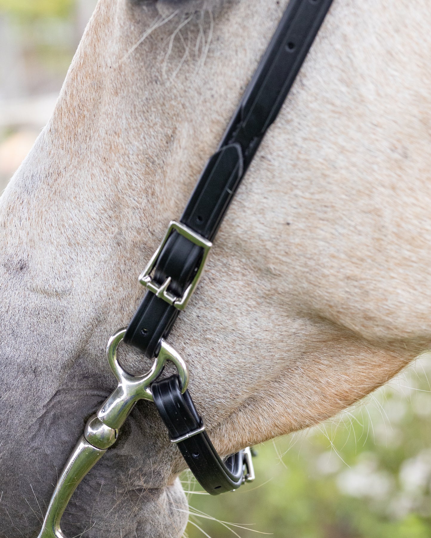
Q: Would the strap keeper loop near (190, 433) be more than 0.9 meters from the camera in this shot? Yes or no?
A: no
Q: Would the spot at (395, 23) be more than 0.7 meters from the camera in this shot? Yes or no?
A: no
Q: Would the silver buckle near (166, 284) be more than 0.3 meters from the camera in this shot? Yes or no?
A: yes
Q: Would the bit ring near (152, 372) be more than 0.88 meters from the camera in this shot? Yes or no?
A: no
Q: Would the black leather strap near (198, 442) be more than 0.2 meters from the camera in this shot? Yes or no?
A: yes
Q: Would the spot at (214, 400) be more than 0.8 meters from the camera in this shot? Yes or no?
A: no
